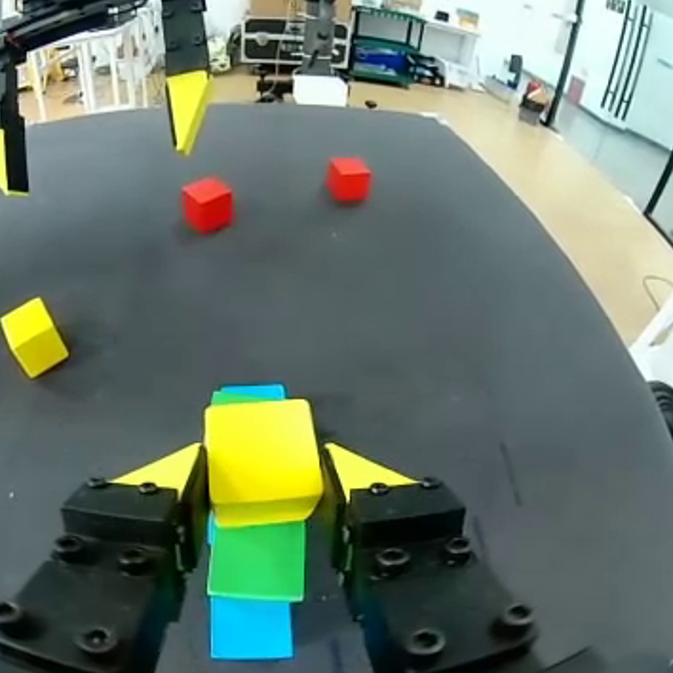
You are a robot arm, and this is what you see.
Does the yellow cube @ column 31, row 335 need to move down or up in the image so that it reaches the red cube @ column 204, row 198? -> up
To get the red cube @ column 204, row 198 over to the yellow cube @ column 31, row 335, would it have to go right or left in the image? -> left
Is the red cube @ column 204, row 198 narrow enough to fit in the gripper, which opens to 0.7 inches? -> no
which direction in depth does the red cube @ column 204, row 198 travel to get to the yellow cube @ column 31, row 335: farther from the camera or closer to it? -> closer
